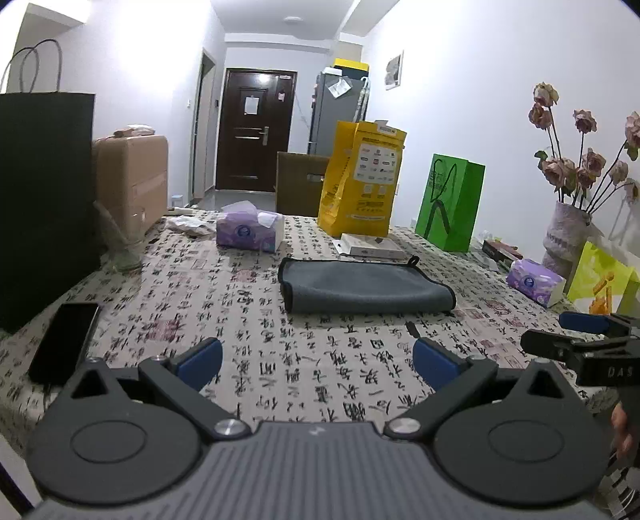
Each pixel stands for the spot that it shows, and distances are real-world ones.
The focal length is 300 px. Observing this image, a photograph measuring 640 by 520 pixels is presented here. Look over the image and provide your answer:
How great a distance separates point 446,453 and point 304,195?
1422mm

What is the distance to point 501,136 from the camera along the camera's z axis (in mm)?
1013

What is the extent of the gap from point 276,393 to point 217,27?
449.4cm

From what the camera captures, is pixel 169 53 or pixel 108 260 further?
pixel 169 53

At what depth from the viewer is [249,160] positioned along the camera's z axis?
14.650 feet

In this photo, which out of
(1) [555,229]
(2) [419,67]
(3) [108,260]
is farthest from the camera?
(2) [419,67]

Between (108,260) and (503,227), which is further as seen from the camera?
(503,227)

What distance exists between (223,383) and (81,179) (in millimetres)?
398

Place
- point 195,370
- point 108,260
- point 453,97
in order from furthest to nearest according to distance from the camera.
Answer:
1. point 453,97
2. point 108,260
3. point 195,370

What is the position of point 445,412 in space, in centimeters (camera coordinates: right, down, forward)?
(3.1, 3.6, 6.3)

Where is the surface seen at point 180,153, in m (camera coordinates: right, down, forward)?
(-1.512, -1.250, 2.850)

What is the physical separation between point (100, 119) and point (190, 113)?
109.7cm

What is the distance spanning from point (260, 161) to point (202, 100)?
1390mm

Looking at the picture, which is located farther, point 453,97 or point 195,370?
point 453,97

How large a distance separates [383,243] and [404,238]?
0.177 meters

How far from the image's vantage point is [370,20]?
2.483 m

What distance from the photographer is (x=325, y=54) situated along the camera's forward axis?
3850mm

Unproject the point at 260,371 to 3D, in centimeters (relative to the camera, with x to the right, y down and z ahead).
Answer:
(-6.4, 11.4, 30.8)

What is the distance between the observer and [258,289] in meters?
0.473

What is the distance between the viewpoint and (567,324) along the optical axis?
0.729ft

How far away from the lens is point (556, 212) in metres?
0.624

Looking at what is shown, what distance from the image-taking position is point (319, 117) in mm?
2952

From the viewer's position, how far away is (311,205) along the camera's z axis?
143.1 cm
